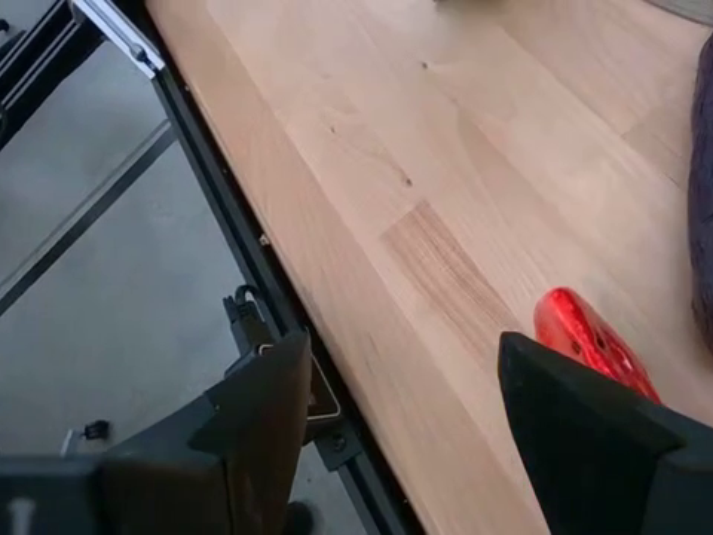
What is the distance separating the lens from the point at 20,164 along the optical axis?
88.14 inches

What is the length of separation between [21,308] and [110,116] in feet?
2.802

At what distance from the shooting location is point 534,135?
0.255m

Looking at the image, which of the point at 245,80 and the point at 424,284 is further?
the point at 245,80

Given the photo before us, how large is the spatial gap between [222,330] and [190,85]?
1.121 metres

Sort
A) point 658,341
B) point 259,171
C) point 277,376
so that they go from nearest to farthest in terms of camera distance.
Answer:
1. point 277,376
2. point 658,341
3. point 259,171

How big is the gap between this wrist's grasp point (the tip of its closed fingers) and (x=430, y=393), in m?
0.149

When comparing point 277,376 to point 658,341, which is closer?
point 277,376

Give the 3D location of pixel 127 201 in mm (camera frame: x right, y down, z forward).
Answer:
(-841, -243, 1789)

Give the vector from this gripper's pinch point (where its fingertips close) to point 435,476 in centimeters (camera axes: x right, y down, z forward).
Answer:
(2.6, 8.3, 12.6)

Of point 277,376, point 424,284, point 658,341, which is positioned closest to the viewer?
point 277,376

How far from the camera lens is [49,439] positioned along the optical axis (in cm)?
169.5

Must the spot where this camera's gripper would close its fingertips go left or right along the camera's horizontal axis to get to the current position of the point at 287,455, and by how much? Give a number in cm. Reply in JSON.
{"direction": "left", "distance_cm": 2.5}

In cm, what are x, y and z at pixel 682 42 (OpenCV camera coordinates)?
(16.0, -11.0, 23.1)

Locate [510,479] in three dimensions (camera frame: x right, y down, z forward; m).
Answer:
(0.070, 0.097, 0.219)

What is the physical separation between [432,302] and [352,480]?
0.335ft

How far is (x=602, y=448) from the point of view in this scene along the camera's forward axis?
0.226 feet

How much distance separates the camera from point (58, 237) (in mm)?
1949

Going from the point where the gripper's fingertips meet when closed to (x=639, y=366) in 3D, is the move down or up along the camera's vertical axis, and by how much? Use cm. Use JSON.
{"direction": "down", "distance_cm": 2.3}

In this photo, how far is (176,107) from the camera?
398 millimetres

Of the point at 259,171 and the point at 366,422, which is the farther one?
the point at 259,171

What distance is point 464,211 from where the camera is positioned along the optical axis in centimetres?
26.4

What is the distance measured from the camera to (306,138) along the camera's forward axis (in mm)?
328

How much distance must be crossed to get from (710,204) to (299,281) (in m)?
0.215

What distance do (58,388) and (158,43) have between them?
1.693m

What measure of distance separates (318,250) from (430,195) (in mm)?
78

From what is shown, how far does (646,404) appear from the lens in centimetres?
7.1
